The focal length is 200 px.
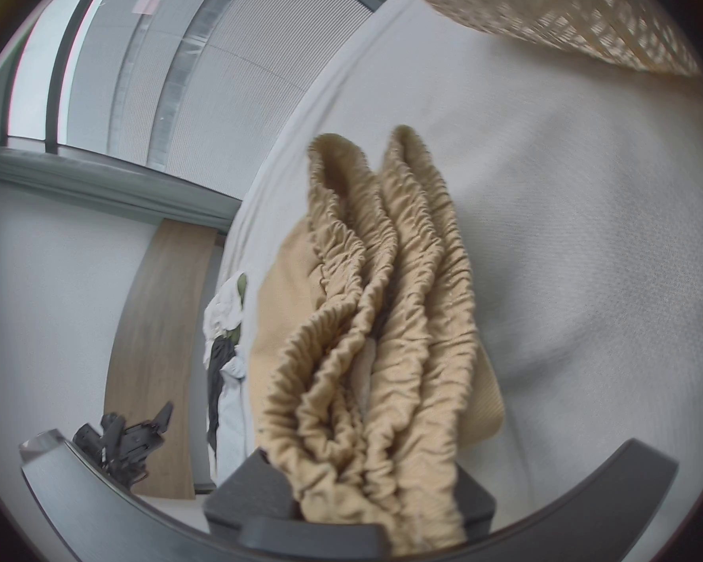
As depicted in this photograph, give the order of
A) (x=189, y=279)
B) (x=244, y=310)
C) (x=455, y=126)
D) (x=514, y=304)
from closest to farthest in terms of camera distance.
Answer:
(x=514, y=304) < (x=455, y=126) < (x=244, y=310) < (x=189, y=279)

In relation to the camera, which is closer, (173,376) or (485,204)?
(485,204)

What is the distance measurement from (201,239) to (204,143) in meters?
0.586

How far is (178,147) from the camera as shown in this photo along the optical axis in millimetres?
822

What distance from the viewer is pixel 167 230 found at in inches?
39.01

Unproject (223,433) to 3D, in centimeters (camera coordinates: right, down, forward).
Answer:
(-28.2, 33.8, 34.1)

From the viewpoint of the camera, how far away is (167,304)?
0.810m

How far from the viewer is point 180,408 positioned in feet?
2.015

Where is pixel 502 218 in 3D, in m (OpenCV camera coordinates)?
(0.069, -0.028, 0.078)

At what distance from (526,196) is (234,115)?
1304 mm

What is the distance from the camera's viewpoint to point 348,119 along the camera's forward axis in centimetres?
23.0

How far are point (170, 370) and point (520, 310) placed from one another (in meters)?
1.122

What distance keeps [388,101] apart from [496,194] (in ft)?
0.558

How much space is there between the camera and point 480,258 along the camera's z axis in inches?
3.36

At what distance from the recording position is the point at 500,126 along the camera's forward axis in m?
0.079

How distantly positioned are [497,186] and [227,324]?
22.64 inches

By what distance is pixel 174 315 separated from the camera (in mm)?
807

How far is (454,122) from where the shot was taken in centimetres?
10.4

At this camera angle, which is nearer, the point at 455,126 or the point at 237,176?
the point at 455,126

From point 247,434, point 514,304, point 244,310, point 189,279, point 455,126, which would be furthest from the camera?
point 189,279

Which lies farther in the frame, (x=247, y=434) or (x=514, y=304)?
(x=247, y=434)

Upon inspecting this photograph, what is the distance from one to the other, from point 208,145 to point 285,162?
36.28 inches

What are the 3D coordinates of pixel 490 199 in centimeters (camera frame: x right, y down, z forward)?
(6.7, -3.9, 8.4)
